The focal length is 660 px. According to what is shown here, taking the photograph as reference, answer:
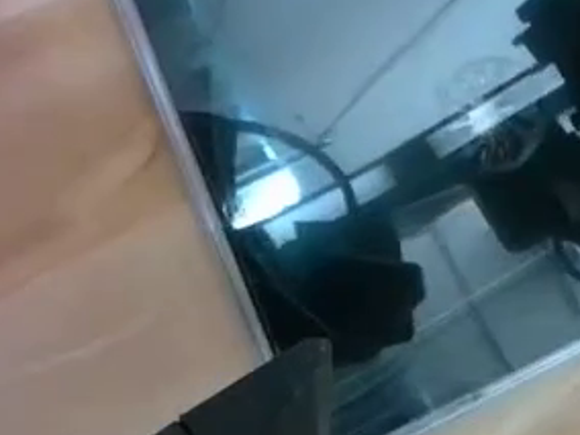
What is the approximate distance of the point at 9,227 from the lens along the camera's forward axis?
0.455 ft

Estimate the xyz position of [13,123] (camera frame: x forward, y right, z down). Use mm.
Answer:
(138, -51, -17)

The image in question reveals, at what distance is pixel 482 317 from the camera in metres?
0.157

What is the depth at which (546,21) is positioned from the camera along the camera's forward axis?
0.155m

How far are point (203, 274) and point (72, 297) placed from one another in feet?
0.083

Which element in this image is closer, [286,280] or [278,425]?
[278,425]

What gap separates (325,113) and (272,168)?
0.017 meters

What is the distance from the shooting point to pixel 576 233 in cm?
16.0

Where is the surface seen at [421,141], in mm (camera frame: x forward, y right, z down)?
(151, 31, -17)

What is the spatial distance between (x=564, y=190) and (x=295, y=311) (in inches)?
2.91

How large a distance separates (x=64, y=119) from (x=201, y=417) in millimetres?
81

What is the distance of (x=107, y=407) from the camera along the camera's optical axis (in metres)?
0.144

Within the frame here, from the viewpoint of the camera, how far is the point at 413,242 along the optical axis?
0.153 m

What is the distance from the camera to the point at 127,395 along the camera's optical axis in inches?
5.69

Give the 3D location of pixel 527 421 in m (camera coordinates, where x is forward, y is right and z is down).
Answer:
(0.162, 0.062, 0.053)

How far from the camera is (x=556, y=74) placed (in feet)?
0.512

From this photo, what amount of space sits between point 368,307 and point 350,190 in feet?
0.089

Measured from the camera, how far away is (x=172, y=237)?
144mm

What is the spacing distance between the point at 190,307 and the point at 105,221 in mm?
24

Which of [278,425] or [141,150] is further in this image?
[141,150]
